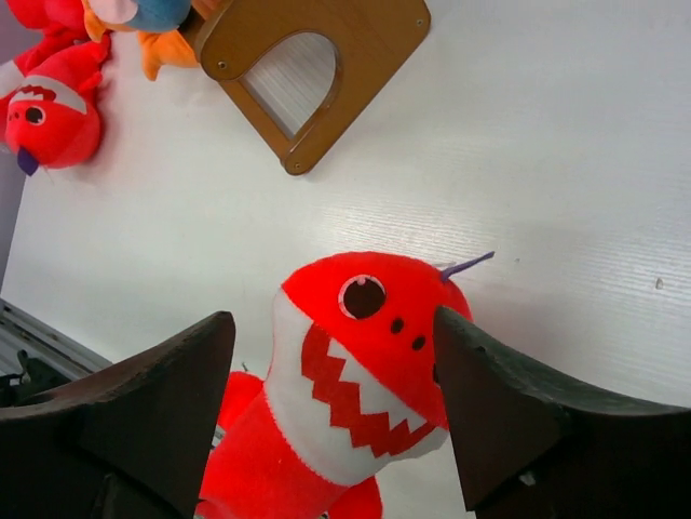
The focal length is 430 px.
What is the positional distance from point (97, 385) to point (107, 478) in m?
0.019

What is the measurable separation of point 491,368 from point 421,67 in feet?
1.170

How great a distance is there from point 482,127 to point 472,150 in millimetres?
21

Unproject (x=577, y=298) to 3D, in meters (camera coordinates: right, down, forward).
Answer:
(0.165, 0.026, 0.305)

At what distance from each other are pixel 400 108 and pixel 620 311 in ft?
0.804

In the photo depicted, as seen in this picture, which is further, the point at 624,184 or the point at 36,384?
the point at 36,384

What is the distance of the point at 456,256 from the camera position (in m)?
0.352

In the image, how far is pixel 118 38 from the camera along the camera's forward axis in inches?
24.78

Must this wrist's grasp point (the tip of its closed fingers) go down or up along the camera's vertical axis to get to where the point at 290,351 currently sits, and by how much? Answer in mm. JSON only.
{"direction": "down", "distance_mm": 23}

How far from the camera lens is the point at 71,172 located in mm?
658

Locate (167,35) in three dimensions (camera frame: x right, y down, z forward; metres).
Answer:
(-0.188, -0.238, 0.443)

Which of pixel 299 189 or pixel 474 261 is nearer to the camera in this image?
pixel 474 261

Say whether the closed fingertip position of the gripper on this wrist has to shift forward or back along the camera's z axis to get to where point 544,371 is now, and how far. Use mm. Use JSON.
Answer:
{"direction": "back", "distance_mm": 61}

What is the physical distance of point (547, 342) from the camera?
31.2 centimetres

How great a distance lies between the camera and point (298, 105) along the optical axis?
443 mm

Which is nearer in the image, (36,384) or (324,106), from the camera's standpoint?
(324,106)

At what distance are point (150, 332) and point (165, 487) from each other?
487mm

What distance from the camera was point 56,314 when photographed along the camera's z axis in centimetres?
64.3

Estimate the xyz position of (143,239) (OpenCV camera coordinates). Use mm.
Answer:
(-268, -30, 556)

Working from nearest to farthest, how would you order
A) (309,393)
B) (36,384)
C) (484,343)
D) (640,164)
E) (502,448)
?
1. (502,448)
2. (484,343)
3. (309,393)
4. (640,164)
5. (36,384)

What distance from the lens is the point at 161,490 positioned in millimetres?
90

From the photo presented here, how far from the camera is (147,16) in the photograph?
27.2 cm

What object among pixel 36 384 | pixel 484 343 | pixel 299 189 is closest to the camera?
pixel 484 343

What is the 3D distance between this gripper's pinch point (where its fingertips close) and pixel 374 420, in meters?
0.064

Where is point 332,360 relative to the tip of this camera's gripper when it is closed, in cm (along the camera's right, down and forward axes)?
(-0.2, 2.5, 4.3)

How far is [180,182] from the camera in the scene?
0.530 meters

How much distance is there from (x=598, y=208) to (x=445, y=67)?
0.176 meters
